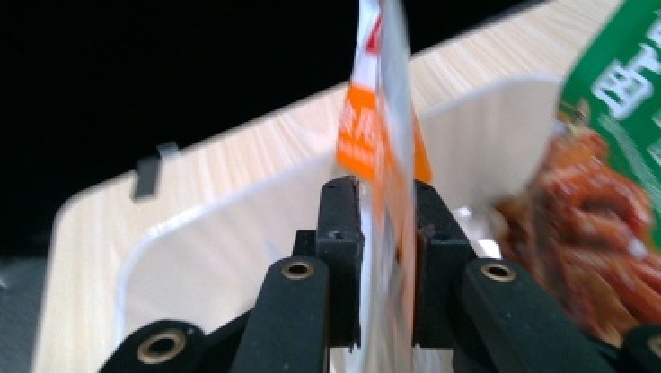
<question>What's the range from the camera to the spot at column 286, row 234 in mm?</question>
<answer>221</answer>
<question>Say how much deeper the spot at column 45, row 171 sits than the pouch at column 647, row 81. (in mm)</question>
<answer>711</answer>
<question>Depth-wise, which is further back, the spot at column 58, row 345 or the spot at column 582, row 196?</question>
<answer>spot at column 58, row 345</answer>
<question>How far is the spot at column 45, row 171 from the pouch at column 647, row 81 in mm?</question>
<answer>1027</answer>
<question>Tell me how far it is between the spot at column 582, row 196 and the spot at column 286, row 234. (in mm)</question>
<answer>145</answer>
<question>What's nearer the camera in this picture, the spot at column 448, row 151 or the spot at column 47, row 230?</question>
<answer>spot at column 448, row 151</answer>
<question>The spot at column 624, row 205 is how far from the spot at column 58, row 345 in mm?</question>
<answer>342</answer>
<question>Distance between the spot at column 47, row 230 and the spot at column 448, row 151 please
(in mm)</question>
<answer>1133</answer>
